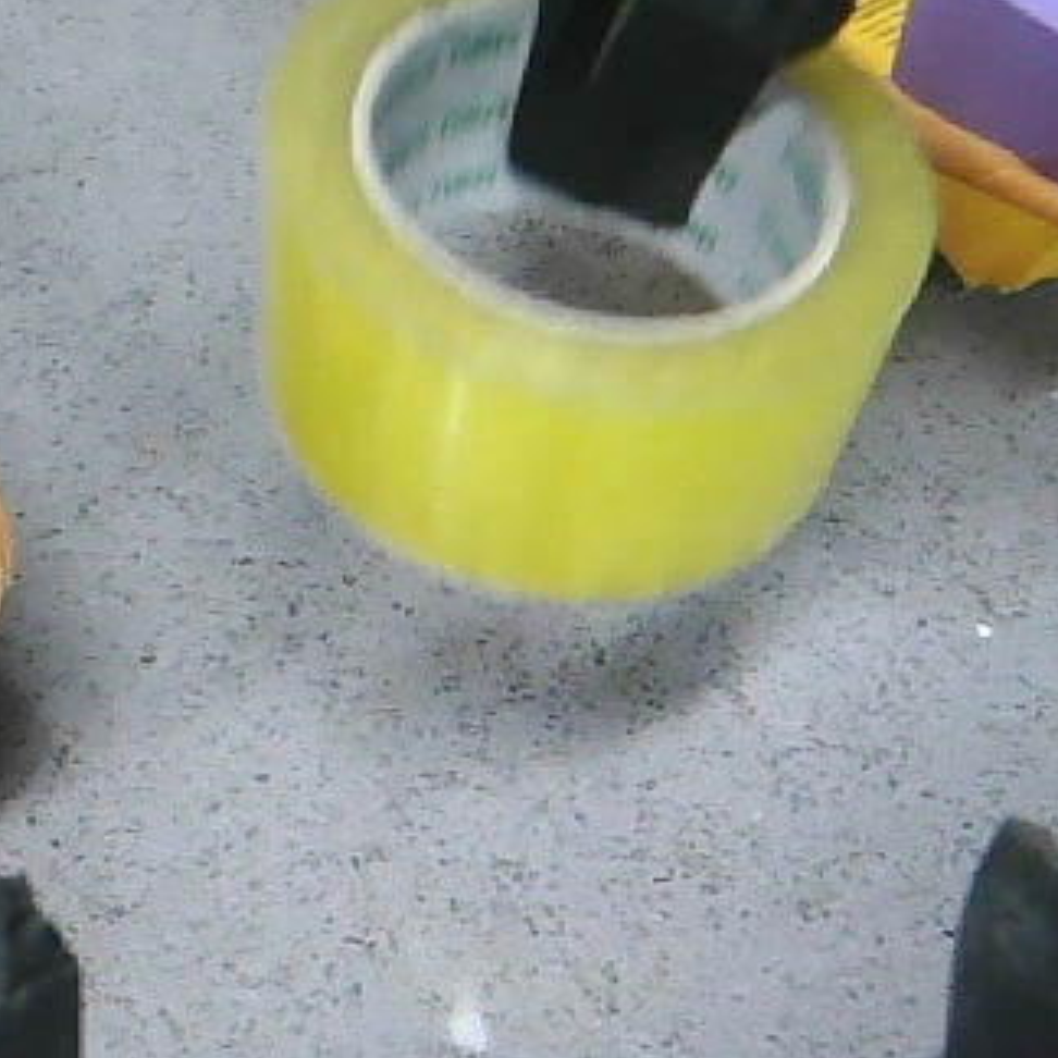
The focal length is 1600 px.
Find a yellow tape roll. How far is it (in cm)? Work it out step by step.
Position in the image: (543, 445)
Endpoints: (268, 170), (864, 396)
Size in the image = √((864 − 268)² + (396 − 170)²) = 637 px
Real size ≈ 10.2 cm
Depth = focal length × real size / size in the image = 1600 × 10.2 / 637 = 25.6 cm
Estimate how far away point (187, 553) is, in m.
0.365
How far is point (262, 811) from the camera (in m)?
0.326
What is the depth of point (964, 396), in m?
0.407
